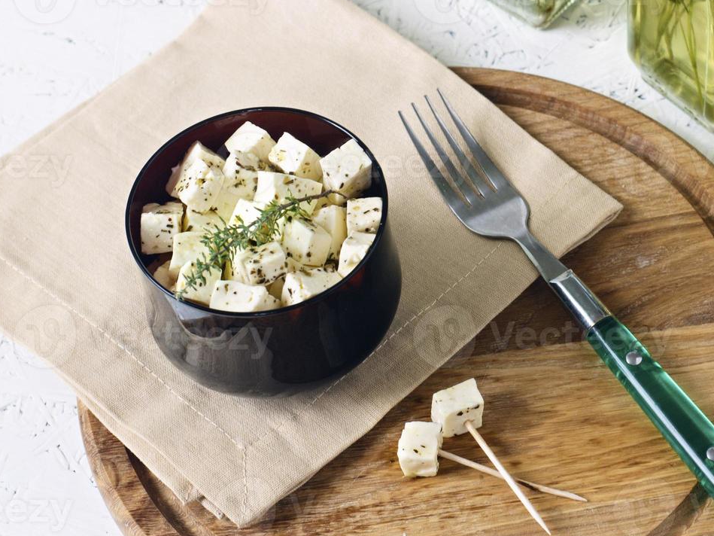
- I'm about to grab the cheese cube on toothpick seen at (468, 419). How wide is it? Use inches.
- Best guess: 0.7 inches.
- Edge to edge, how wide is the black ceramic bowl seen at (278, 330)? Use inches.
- Around 3.8 inches across.
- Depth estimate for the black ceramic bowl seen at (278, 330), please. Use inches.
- About 24.0 inches from the camera.
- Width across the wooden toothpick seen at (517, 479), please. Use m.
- 0.002 metres
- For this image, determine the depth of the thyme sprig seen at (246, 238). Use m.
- It's 0.615 metres away.
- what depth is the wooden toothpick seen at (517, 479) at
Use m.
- The wooden toothpick seen at (517, 479) sits about 0.640 metres away.
